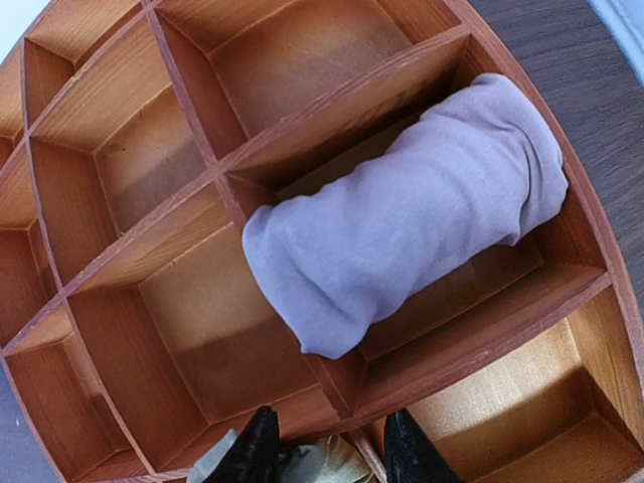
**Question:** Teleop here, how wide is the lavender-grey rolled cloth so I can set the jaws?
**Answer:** 37 mm.

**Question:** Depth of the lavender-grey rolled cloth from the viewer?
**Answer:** 82 mm.

